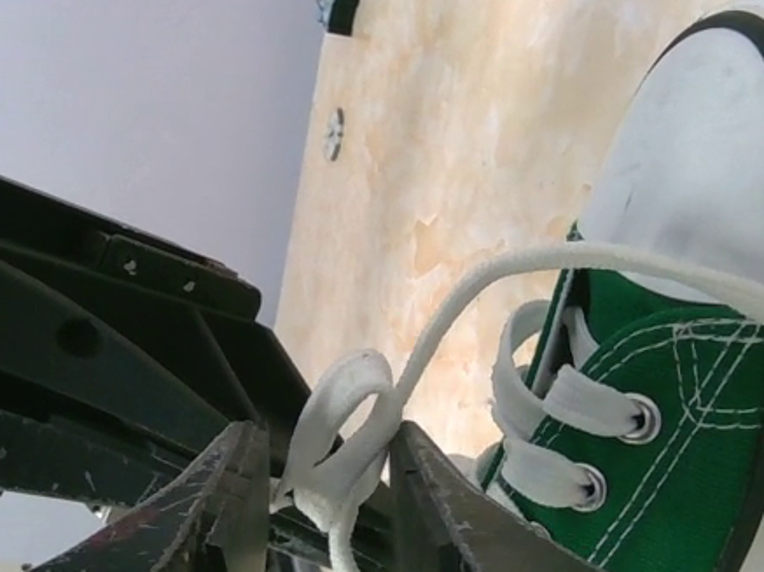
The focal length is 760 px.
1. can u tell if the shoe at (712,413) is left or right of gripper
right
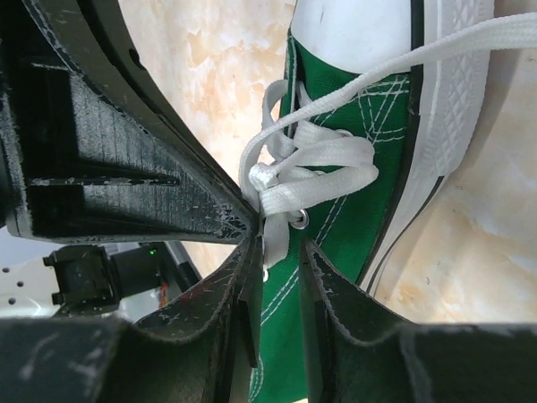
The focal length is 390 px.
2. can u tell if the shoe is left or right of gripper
right
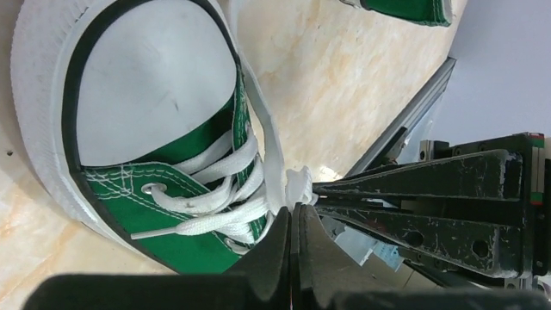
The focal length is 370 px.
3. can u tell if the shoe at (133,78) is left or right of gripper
left
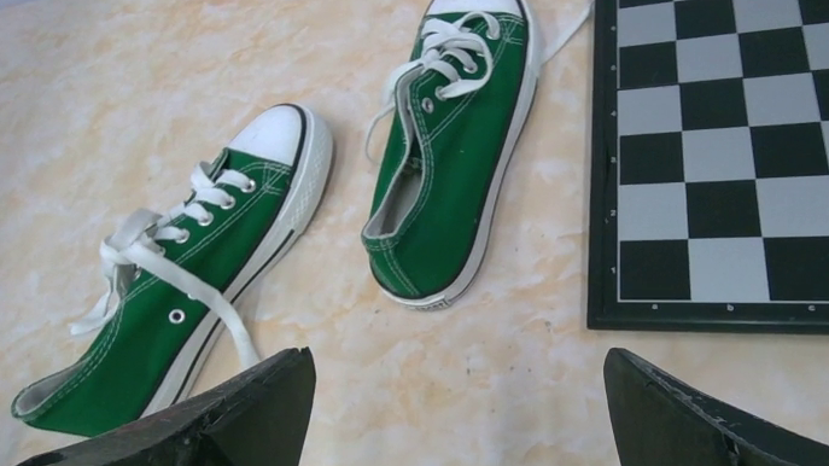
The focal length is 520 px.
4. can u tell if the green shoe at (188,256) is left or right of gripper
left
